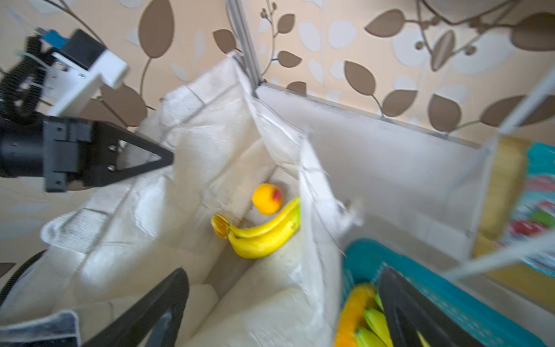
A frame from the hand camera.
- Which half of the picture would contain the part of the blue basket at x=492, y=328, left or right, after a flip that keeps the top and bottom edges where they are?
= left
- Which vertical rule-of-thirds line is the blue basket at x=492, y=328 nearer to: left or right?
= right
